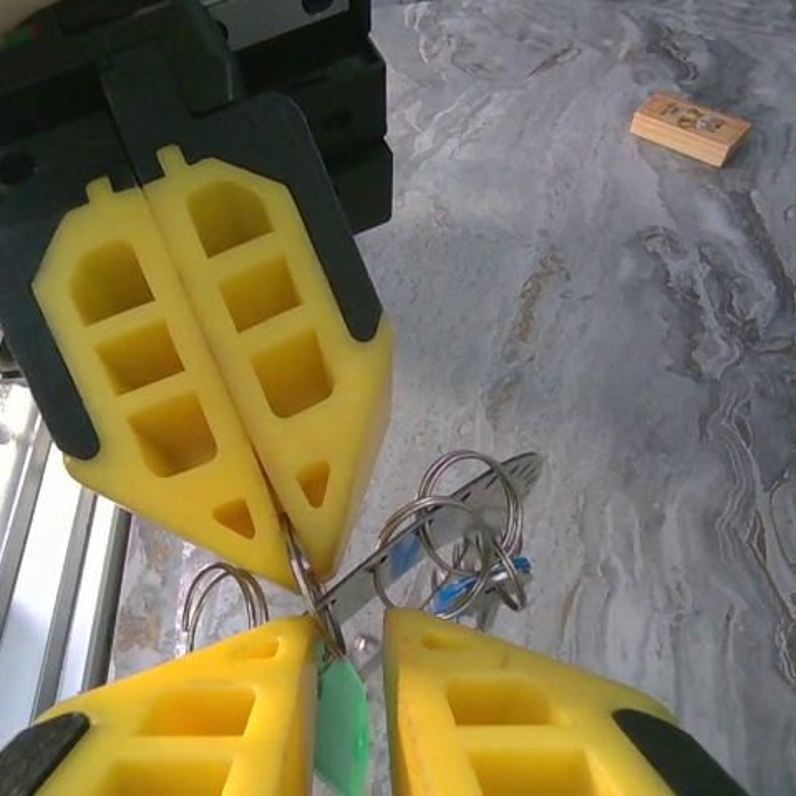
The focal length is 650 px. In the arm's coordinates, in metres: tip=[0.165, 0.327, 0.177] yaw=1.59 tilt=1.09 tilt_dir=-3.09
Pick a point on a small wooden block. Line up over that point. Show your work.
Small wooden block: pixel (675, 123)
Going straight down, the gripper lands at: (384, 781)
Gap right in the image: about 0.191 m
Gap up in the image: about 0.332 m
Image right, in the arm's axes = (cos(yaw), sin(yaw)) = (cos(1.59), sin(1.59)) = (-0.019, 1.000)
Image up, in the arm's axes = (-sin(yaw), cos(yaw)) = (-1.000, -0.019)
Move = gap right * image right + gap up * image up = 0.191 * (-0.019, 1.000) + 0.332 * (-1.000, -0.019) = (-0.336, 0.185) m
Goal = tip + move = (0.165, 0.327) + (-0.336, 0.185) = (-0.171, 0.512) m
Length of the move = sqrt((-0.336)^2 + 0.185^2) = 0.384 m
Already lined up (within 0.02 m)? 0.384 >= 0.02, so no
